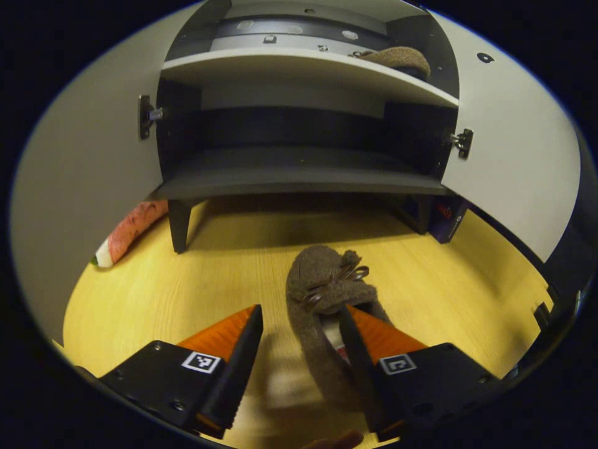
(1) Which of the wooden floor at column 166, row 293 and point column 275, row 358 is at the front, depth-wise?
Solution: Point column 275, row 358.
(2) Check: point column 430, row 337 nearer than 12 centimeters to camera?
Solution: No.
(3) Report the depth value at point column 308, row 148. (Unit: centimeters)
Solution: About 42.0 centimeters.
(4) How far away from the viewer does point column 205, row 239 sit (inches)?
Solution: About 11.5 inches.
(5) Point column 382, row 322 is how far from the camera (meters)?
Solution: About 0.109 meters.
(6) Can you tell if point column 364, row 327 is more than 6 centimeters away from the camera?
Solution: Yes.
